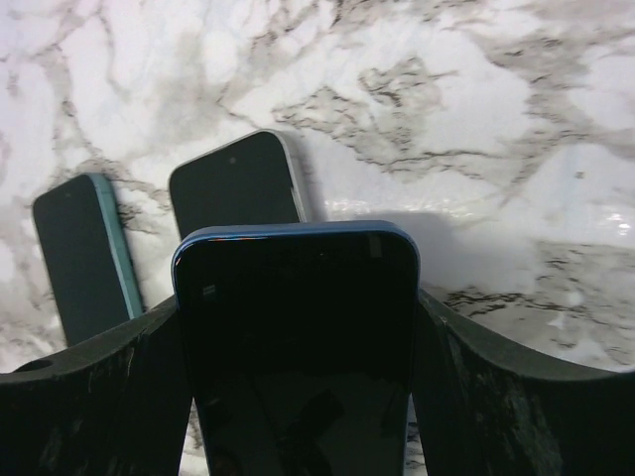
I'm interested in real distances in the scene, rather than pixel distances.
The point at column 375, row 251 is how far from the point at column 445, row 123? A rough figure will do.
roughly 6 centimetres
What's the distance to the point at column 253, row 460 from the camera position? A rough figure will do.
It's 14 centimetres away.
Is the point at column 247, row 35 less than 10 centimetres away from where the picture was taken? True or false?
false
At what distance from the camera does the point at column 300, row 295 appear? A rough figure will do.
About 12 centimetres from the camera.
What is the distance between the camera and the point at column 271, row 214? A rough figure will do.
It's 17 centimetres away.
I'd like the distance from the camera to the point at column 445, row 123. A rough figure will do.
Maybe 14 centimetres.
